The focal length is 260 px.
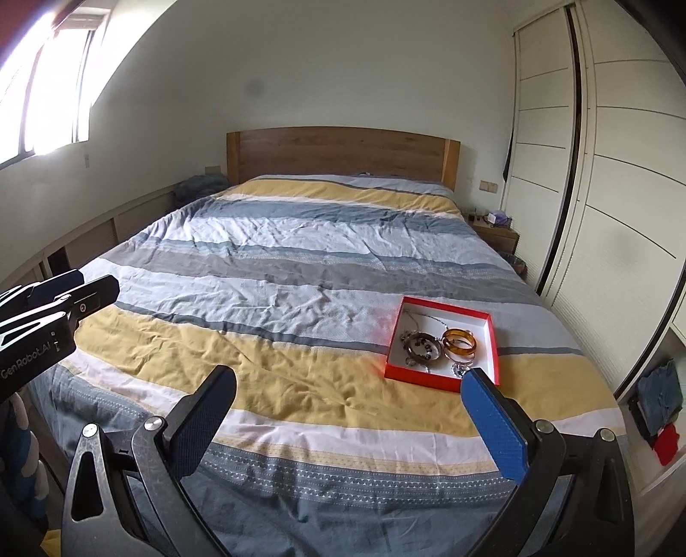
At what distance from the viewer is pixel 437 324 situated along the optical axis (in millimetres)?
555

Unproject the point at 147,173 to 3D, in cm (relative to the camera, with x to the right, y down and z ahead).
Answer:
(-149.8, -87.9, 138.5)

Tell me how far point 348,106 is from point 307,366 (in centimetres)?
195.5

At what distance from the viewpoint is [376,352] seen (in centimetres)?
48.0

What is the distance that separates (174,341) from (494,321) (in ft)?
2.339

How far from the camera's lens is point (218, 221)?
1.120m

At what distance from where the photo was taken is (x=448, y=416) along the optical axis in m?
0.363

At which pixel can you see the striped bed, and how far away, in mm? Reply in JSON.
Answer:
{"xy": [278, 299], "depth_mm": 608}

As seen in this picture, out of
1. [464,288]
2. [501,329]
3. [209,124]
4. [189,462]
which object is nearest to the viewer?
[189,462]

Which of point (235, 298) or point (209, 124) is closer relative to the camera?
point (235, 298)

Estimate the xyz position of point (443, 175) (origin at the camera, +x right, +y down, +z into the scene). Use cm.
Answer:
(72.8, -90.4, 181.7)

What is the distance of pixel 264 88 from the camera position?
1572mm

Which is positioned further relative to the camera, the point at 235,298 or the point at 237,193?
the point at 237,193

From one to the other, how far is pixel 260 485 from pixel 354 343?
0.310m

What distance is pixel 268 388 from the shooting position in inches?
15.40

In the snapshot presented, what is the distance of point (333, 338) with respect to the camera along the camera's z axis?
512 millimetres

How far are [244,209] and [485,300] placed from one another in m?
1.241

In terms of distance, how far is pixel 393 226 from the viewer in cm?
115.8
